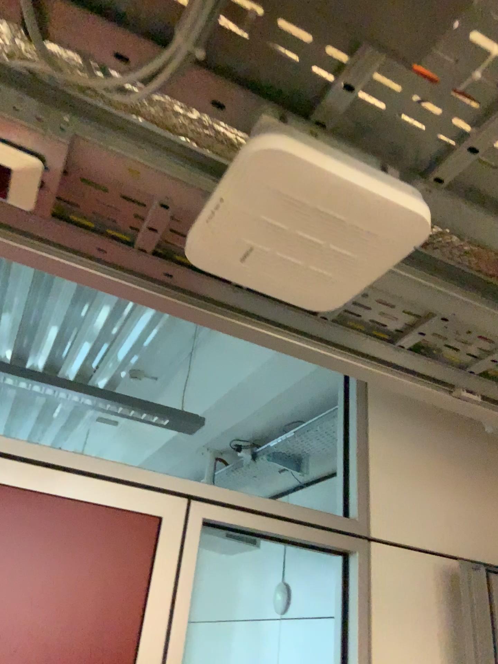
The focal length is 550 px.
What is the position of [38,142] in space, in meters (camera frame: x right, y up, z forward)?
(-0.24, 0.21, 0.62)

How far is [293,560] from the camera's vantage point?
9.90 ft

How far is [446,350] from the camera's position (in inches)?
36.8

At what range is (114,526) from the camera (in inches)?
44.1

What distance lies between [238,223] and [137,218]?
0.20 meters

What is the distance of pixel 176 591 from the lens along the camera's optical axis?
43.7 inches

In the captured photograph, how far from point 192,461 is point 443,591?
8.22ft

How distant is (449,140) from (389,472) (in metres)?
1.10

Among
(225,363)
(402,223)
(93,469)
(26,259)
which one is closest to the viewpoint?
(402,223)

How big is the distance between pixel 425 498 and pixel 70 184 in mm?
1240

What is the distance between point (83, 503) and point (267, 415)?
6.49 feet

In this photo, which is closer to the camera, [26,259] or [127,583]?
[26,259]

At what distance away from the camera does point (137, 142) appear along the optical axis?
0.66 meters

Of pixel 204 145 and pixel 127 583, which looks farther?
pixel 127 583

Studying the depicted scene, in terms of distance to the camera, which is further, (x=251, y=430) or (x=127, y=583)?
(x=251, y=430)

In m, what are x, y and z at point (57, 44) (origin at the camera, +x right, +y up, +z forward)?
(-0.19, 0.28, 0.56)

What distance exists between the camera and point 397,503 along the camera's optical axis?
4.75ft

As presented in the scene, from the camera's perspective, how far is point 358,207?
0.56 meters

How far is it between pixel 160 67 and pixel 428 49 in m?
0.25

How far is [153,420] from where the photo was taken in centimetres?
233

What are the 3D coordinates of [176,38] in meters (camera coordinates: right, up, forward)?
(-0.07, 0.26, 0.51)

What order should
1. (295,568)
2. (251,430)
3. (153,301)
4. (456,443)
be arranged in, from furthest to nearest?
1. (251,430)
2. (295,568)
3. (456,443)
4. (153,301)

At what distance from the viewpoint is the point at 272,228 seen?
0.59m
